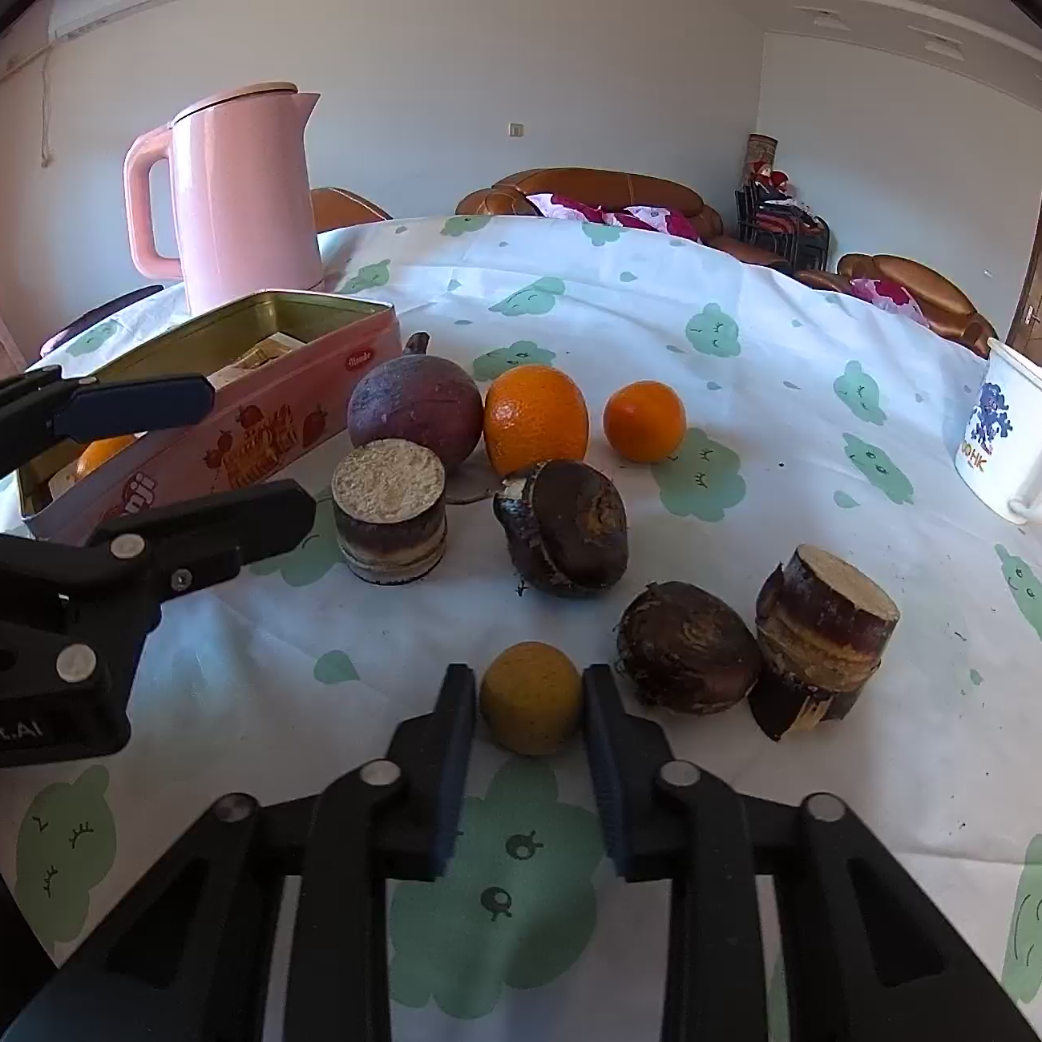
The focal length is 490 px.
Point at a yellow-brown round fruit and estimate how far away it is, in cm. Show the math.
Pixel: (528, 703)
Edge pixels: (530, 641), (530, 755)
Span in pixels = 755 - 641 = 114 px
Physical span ≈ 2.7 cm
Depth = focal length * physical span / span in pixels = 490 * 2.7 / 114 = 11.6 cm
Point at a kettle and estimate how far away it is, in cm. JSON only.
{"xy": [244, 233], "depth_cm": 30.0}
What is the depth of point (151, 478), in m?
0.143
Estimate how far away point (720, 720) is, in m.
0.122
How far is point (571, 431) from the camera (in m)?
0.165
